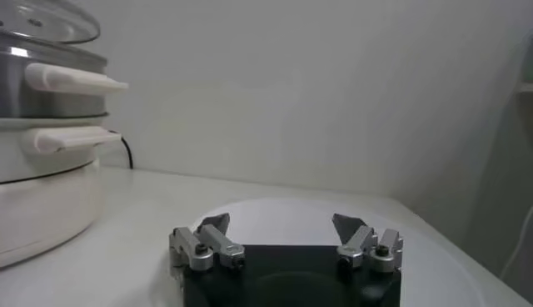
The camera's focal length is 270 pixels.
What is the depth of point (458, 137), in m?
0.598
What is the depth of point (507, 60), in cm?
56.4
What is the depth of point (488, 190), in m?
0.615
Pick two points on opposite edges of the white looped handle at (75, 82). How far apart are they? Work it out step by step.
Real span ~ 2.3 cm
Endpoints: (74, 92), (77, 69)
Apparent span = sqrt((77 - 74)**2 + (92 - 69)**2) = 23 px
